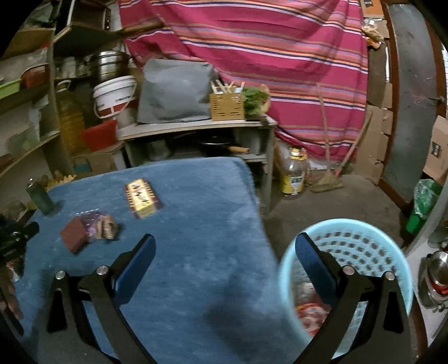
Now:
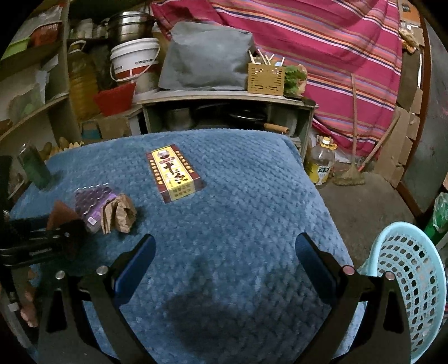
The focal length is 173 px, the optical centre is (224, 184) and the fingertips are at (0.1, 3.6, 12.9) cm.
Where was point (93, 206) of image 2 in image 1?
[89, 225]
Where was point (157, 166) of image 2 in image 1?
[131, 194]
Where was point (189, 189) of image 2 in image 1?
[151, 209]
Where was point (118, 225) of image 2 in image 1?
[105, 234]
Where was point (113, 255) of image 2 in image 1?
[102, 258]
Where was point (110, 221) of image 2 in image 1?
[100, 233]
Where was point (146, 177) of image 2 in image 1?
[125, 202]
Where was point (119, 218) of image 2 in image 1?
[106, 230]
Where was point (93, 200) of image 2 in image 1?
[89, 221]
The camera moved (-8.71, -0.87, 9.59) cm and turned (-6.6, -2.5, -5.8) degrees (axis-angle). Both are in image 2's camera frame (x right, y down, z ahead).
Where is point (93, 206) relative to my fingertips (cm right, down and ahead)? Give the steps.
Match in image 1: (89, 225)
Lens distortion: too large to triangulate
Depth ~ 20.9 cm
Right of the camera ~ -20.2 cm
Down from the camera ~ 3.5 cm
From the fingertips = (right, down, depth) - fingertips = (-20.2, 3.5, 20.9) - (0.1, 3.6, 12.9) = (-20.3, -0.1, 8.0) cm
Is that point where the fingertips would close? no
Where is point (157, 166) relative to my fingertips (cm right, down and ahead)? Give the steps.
Match in image 1: (131, 194)
Lens distortion: too large to triangulate
Depth ~ 26.0 cm
Right of the camera ~ -10.7 cm
Down from the camera ~ -2.8 cm
From the fingertips = (right, down, depth) - fingertips = (-10.7, -2.8, 26.0) - (0.1, 3.6, 12.9) = (-10.8, -6.4, 13.1) cm
Is that point where the fingertips would close? no
